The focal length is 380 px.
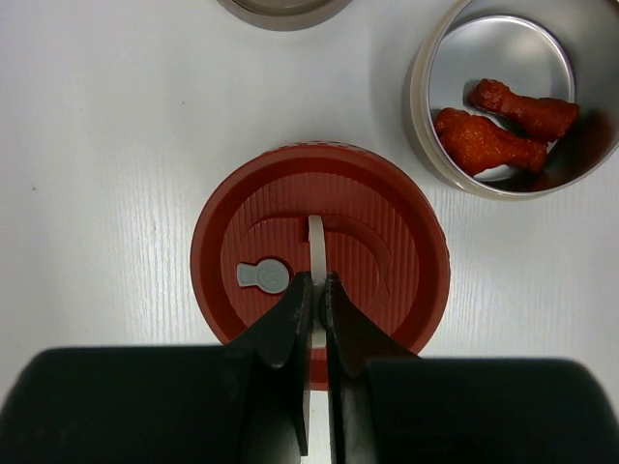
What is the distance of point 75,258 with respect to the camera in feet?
0.860

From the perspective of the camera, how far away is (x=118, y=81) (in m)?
0.240

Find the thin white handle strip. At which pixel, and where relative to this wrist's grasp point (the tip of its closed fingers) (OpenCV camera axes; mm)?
(315, 232), offset (0, -19, 3)

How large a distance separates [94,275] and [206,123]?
0.440 feet

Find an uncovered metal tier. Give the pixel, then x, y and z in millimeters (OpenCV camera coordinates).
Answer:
(426, 135), at (58, -51, 197)

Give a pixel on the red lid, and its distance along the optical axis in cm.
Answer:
(387, 251), 15.9 cm

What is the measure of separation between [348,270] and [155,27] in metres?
0.197

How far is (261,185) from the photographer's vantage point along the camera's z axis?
0.160 metres

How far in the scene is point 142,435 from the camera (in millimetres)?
30

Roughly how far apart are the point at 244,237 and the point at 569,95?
21.1 centimetres

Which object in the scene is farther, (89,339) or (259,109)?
(89,339)

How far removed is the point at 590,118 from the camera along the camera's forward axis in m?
0.209

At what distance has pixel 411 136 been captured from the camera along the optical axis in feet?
0.788

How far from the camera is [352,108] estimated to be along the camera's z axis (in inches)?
9.44

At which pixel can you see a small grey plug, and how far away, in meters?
(263,276), 0.161 meters

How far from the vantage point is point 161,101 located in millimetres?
241

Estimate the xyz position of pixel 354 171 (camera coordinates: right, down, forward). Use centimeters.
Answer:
(1.6, -2.5, 15.5)

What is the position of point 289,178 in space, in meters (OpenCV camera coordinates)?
(-0.010, -0.023, 0.160)

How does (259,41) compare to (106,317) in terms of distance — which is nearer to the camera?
(259,41)

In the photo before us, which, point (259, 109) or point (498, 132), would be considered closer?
point (498, 132)

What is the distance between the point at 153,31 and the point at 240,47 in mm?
55
